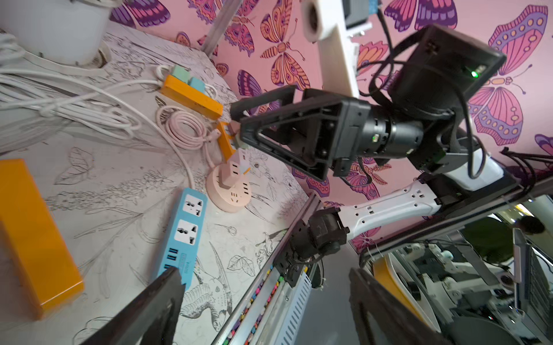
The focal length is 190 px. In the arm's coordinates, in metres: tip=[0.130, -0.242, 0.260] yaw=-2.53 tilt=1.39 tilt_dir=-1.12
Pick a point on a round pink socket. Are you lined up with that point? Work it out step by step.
Round pink socket: at (229, 197)
Spot straight below the gripper: below the image
Gap right in the image ≈ 0.077 m
Gap up in the image ≈ 0.239 m
Image right, in the arm's axes = (cos(yaw), sin(yaw)) = (cos(-2.53), sin(-2.53)) = (-0.819, -0.574)
Image up, in the arm's axes = (-sin(yaw), cos(yaw)) = (0.574, -0.819)
Move = gap right × image right + gap up × image up = 0.077 × (-0.819, -0.574) + 0.239 × (0.574, -0.819) = (0.074, -0.240) m
Target = tip + move = (0.130, -0.242) + (0.074, -0.240) = (0.204, -0.482) m
Length of the move = √(0.074² + (-0.240)²) = 0.251 m
Lined up (within 0.02 m)? 0.251 ≥ 0.02, so no
